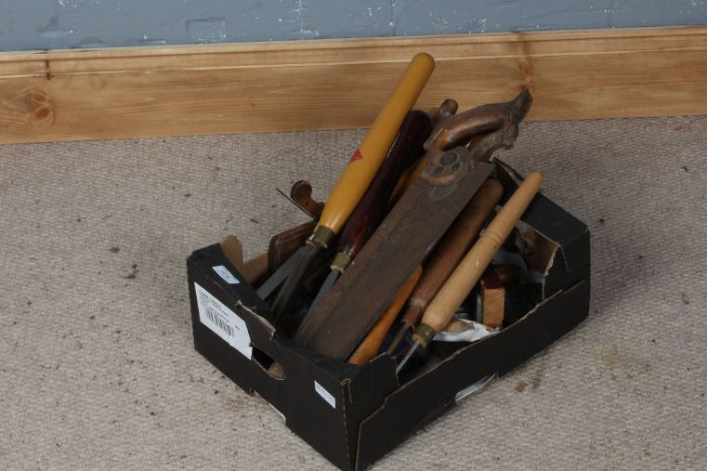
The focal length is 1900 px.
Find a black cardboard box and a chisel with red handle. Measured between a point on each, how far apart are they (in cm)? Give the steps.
Black cardboard box: at (374, 387), depth: about 217.9 cm
Chisel with red handle: at (377, 195), depth: about 236.7 cm
Offset in the image plane: about 22.2 cm
Depth offset = 236.7 - 217.9 = 18.8 cm
Total distance = sqrt(offset in the image plane^2 + depth offset^2) = sqrt(22.2^2 + 18.8^2) = 29.1 cm
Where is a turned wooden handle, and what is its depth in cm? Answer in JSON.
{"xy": [479, 257], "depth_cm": 230.9}
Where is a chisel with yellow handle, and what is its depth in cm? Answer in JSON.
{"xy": [355, 177], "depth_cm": 236.7}
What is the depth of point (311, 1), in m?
2.69
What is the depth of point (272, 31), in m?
2.72
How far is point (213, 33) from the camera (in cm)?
271.7
